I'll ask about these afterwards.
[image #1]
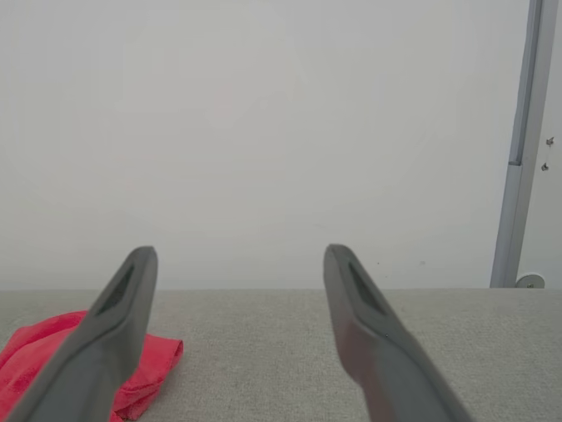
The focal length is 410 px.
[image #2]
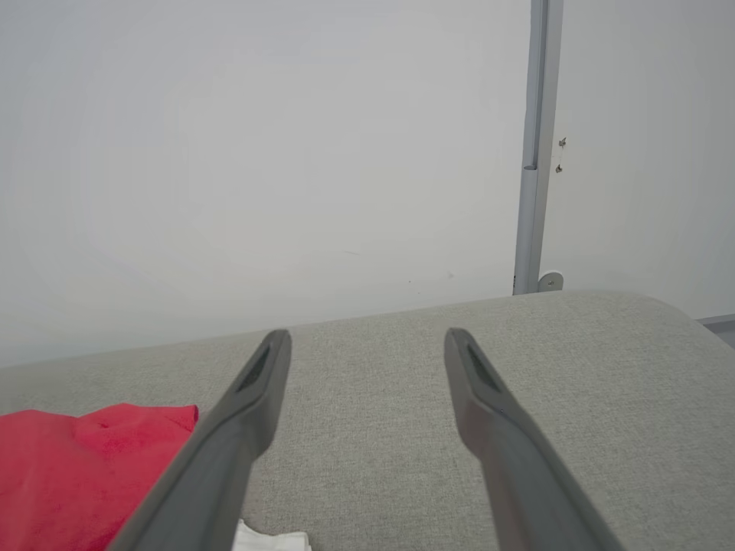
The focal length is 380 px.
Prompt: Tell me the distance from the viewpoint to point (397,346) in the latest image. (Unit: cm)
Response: 38.9 centimetres

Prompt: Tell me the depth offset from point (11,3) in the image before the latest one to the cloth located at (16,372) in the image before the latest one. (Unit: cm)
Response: -23.0 centimetres

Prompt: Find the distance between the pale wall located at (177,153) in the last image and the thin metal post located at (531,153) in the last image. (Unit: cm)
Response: 49.4 centimetres

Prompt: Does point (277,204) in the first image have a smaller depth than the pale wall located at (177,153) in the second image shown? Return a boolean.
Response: False

